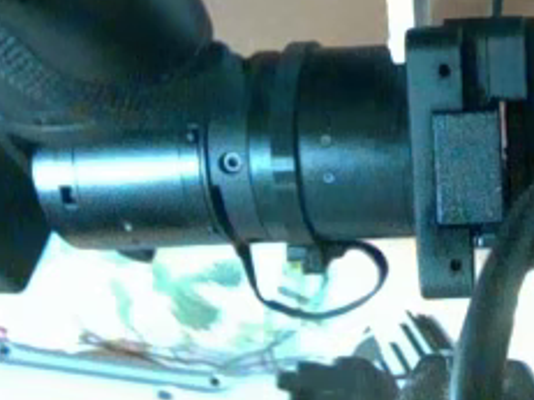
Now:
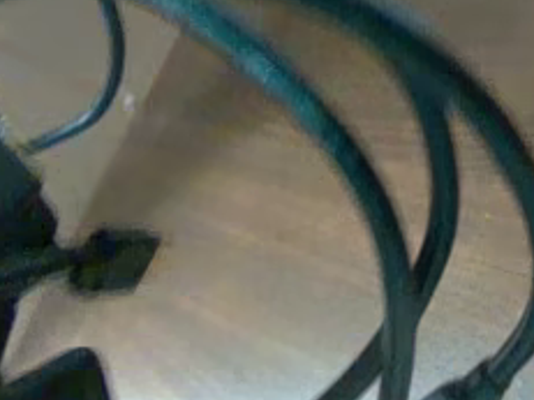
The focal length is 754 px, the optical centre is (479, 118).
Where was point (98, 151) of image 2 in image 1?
hidden
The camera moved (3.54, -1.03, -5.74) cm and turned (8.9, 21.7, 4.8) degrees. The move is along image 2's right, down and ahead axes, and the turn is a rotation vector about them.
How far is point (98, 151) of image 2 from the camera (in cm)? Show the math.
Same point in image 1: hidden, so can't triangulate
Depth by eye ≈ 96.3 cm
